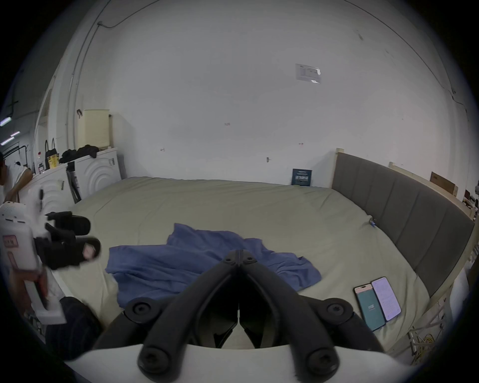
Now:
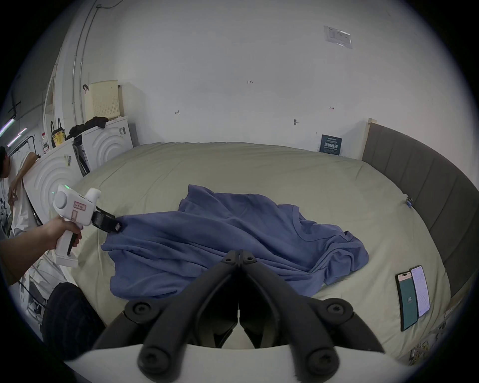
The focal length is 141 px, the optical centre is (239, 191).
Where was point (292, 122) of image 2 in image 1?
[265, 160]
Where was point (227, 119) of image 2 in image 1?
[207, 158]
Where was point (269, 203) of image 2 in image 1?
[237, 238]
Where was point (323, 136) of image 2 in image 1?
[294, 170]
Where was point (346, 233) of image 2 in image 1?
[301, 258]
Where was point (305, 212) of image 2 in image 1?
[266, 244]
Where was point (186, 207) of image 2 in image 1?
[172, 241]
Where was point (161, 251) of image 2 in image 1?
[155, 274]
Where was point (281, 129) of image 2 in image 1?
[255, 166]
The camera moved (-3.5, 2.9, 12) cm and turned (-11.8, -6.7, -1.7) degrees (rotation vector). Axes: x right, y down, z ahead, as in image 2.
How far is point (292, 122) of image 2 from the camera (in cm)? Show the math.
Same point in image 1: (265, 160)
Lens distortion: too large to triangulate
Depth ≈ 91.0 cm
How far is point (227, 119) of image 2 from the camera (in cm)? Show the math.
Same point in image 1: (207, 158)
Lens distortion: too large to triangulate
Depth ≈ 100.4 cm
